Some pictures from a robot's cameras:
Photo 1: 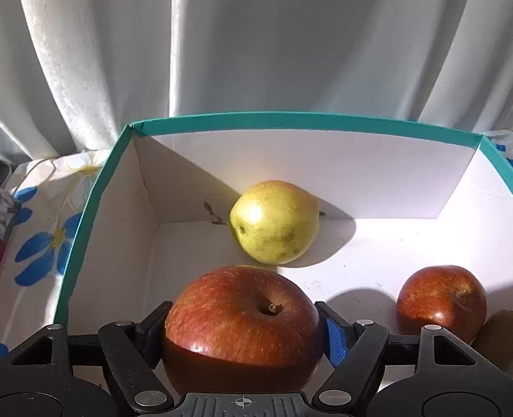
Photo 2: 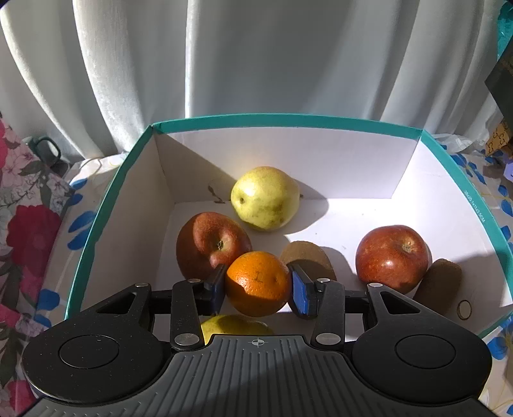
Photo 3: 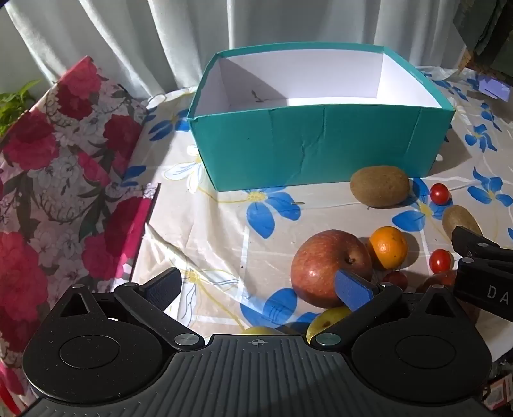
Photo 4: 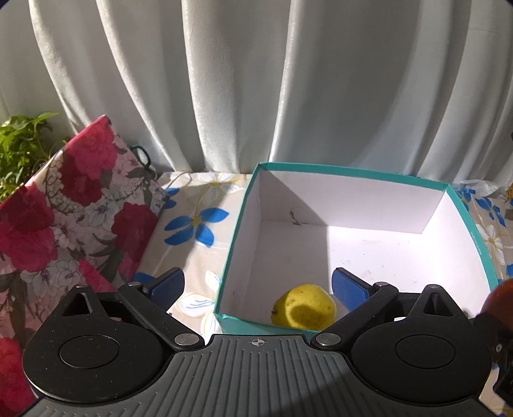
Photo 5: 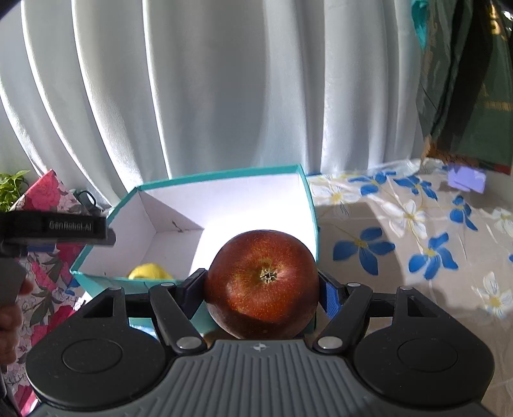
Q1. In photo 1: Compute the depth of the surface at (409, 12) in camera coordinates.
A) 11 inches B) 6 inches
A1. A)

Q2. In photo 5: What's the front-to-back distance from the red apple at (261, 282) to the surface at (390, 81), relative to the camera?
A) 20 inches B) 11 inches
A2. B)

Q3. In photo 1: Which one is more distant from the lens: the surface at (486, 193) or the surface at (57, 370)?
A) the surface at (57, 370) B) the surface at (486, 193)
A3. B)

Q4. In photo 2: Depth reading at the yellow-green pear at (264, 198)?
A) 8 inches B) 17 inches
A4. A)

